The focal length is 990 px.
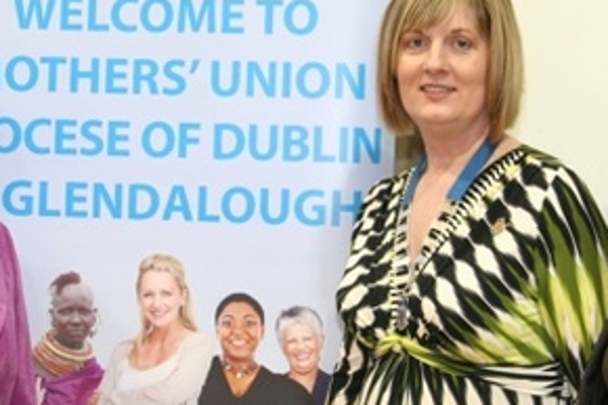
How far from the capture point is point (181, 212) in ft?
6.15

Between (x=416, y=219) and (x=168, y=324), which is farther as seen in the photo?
(x=168, y=324)

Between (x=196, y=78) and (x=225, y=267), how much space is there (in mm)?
359

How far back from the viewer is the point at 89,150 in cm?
189

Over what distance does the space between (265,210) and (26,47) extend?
56 cm

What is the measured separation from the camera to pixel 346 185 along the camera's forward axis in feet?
6.02

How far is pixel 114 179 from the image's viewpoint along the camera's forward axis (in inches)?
74.3

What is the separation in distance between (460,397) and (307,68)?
700mm

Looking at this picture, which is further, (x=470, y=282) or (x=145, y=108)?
(x=145, y=108)

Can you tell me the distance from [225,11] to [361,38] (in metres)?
0.26

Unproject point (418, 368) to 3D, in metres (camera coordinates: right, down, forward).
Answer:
(0.17, 0.24, 1.46)

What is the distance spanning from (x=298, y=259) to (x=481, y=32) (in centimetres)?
58

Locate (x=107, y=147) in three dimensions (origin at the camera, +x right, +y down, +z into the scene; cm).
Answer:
(-37, -10, 189)

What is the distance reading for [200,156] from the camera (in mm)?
1865

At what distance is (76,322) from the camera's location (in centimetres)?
192

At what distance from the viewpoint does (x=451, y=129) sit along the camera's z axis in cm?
152

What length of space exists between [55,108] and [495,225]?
35.9 inches

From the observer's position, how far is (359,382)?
1.63 metres

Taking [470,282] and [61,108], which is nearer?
[470,282]

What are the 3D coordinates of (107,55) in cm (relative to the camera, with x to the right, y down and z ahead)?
(-37, -28, 188)

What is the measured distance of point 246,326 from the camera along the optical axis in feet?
6.11
